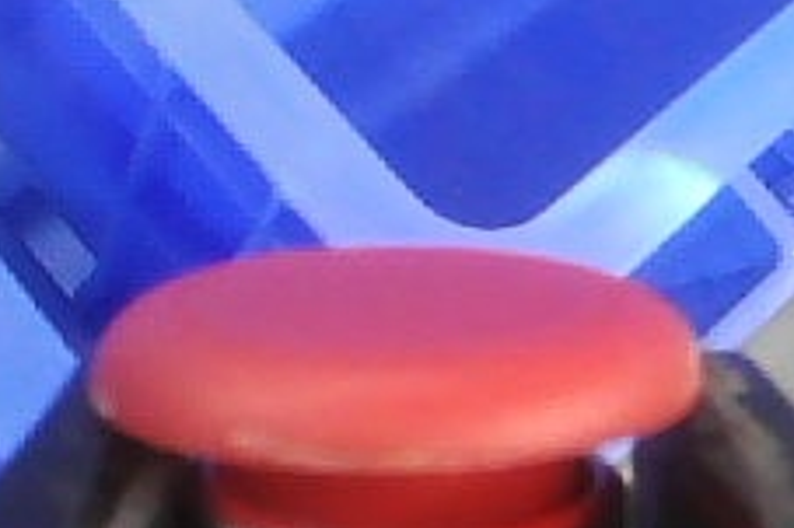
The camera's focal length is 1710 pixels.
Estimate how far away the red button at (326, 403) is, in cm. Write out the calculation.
Actual size ≈ 3.1 cm
Opposite edges: (96, 403), (690, 403)
Size in the image = 690 - 96 = 594 px
Distance = focal length × actual size / size in the image = 1710 × 3.1 / 594 = 8.9 cm
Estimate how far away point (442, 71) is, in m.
0.45
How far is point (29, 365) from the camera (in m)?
0.23
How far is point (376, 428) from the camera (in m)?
0.08
